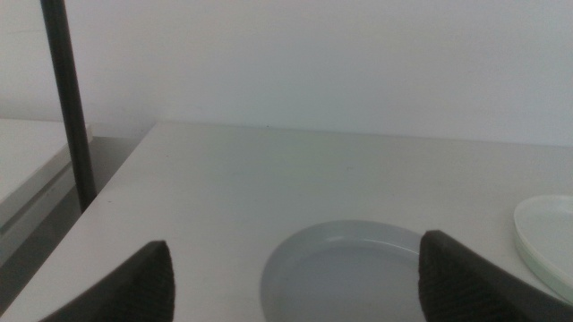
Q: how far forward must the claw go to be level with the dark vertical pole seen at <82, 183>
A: Around 29.5 centimetres forward.
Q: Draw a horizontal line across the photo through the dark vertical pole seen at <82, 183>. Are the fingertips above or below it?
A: In the photo, the fingertips are below the dark vertical pole seen at <82, 183>.
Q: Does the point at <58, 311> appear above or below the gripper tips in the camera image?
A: In the camera image, the point at <58, 311> is below the gripper tips.
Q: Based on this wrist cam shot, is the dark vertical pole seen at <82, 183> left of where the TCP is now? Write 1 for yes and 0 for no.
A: 1
